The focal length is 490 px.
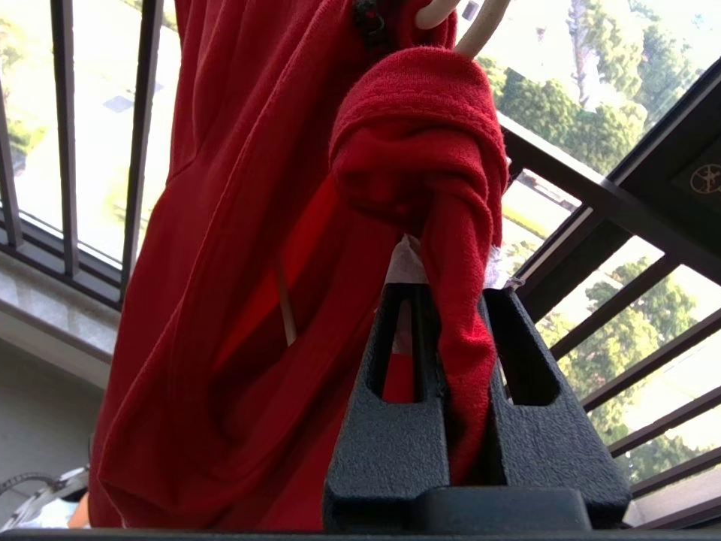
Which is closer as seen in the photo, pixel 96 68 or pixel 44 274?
pixel 96 68

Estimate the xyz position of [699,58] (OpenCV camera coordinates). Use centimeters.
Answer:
(38.4, -24.0, 51.7)

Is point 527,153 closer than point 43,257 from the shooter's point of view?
Yes

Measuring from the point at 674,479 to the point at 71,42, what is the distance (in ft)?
4.084

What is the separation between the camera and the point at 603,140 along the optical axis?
0.597 meters

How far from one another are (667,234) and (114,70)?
0.800 m

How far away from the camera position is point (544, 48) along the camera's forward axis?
1.817ft

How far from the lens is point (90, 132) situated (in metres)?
0.836

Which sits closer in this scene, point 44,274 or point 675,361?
point 675,361

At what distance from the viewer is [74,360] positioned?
3.630 ft

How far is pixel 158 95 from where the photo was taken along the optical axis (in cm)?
75.1

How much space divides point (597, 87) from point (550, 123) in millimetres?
67

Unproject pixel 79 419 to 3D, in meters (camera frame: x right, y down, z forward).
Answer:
(-0.653, 0.348, 1.190)

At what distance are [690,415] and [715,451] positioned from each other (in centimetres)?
11.9

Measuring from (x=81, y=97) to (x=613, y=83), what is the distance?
2.543 ft

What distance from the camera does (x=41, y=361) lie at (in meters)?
1.239

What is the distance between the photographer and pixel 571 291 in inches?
28.39

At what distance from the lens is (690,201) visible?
566 millimetres

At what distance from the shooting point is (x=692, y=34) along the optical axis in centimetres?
50.5

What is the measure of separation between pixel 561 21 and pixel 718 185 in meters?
0.271

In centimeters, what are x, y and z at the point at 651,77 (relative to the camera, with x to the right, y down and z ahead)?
(34.0, -22.7, 54.0)
